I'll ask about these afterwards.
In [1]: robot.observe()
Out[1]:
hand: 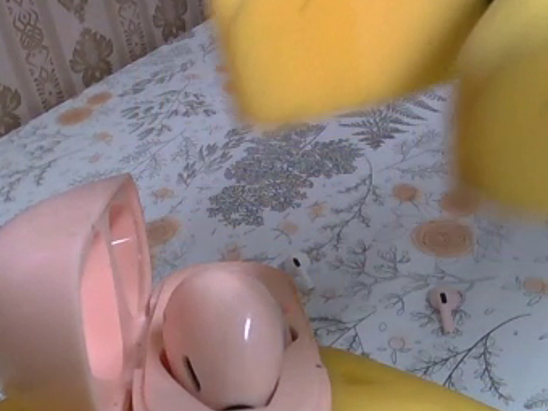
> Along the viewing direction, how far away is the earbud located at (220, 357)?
About 62mm from the camera.
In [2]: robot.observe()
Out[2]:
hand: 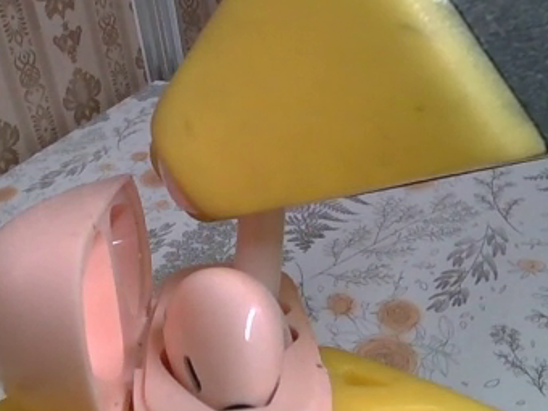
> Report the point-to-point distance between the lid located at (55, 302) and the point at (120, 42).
Estimated: 802mm.
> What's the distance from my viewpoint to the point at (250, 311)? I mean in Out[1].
Close to 65mm.
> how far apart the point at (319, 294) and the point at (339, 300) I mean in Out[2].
15mm
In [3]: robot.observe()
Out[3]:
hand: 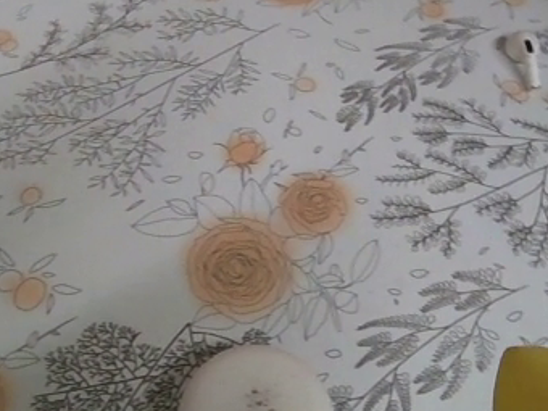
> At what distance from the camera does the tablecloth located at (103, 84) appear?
The camera is 282mm from the tablecloth located at (103, 84).
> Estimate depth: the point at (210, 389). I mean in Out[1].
62mm.
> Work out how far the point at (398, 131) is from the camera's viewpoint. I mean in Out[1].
550mm.
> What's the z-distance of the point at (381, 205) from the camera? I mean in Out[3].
It's 264mm away.
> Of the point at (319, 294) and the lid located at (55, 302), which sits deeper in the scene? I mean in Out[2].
The more distant is the point at (319, 294).
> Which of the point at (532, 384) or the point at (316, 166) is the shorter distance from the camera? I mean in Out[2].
The point at (316, 166) sits closer.
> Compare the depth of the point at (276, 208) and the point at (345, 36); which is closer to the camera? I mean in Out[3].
The point at (276, 208) sits closer.
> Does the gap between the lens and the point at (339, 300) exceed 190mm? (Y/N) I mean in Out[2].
Y.
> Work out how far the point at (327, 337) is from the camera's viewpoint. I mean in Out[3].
Its depth is about 232mm.
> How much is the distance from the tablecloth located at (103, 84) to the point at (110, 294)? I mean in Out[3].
Straight line: 103mm.
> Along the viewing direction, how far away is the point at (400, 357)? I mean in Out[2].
About 398mm from the camera.
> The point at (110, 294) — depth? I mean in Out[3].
231mm or so.
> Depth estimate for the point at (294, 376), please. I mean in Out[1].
Roughly 66mm.
